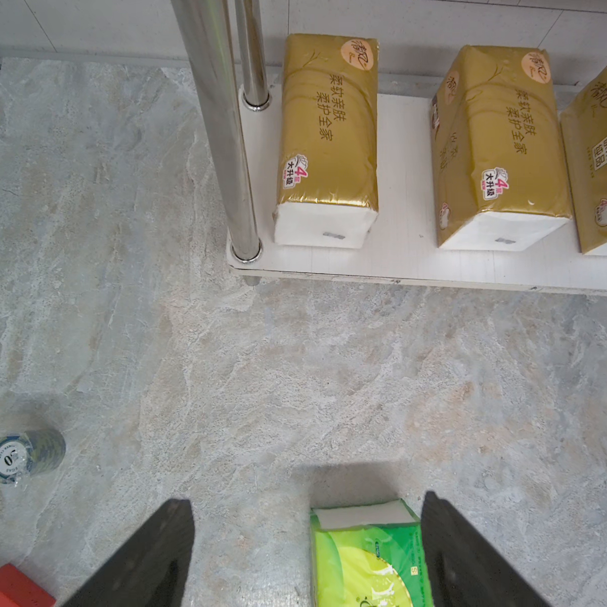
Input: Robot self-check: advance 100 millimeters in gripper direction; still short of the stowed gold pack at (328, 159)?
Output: Yes.
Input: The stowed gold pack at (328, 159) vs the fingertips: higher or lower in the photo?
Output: In the photo, the stowed gold pack at (328, 159) appears higher than the fingertips.
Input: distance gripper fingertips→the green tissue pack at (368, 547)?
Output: Close to 225 millimeters.
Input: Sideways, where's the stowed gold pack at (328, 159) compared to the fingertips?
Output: Something like 14 millimeters to the right.
